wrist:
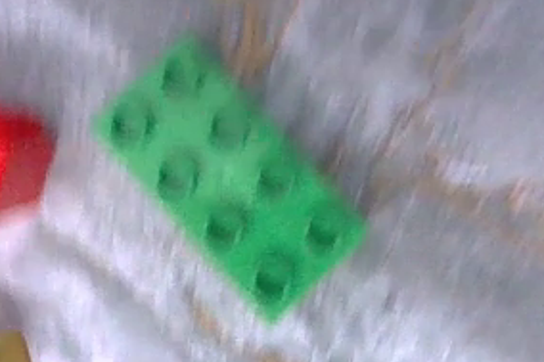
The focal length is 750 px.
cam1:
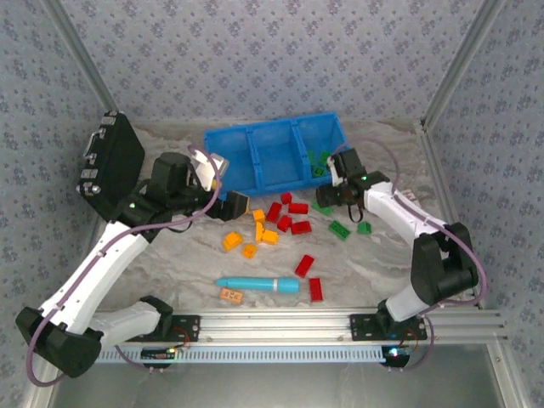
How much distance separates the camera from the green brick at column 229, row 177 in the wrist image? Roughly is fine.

173 millimetres

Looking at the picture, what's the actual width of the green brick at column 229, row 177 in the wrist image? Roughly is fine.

32 millimetres

